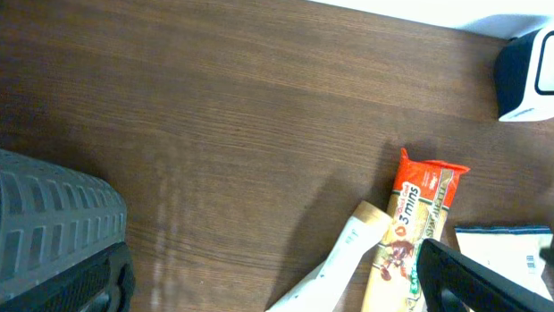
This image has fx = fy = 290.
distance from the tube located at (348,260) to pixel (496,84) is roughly 38 centimetres
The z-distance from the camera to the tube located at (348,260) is 39 centimetres.
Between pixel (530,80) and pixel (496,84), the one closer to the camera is pixel (530,80).
